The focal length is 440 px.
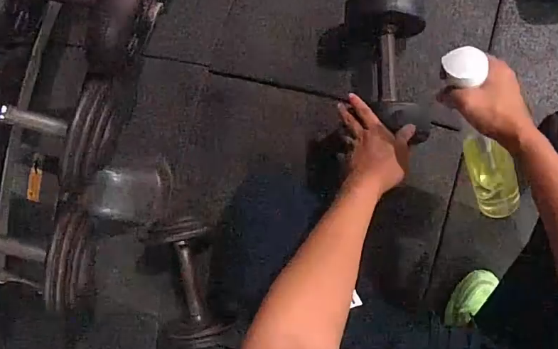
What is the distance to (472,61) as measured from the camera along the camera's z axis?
0.450 metres

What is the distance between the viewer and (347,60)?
30.59 inches

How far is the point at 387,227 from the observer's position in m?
0.667

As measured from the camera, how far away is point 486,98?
1.431 ft

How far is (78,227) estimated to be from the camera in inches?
23.26

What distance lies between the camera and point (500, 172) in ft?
1.893
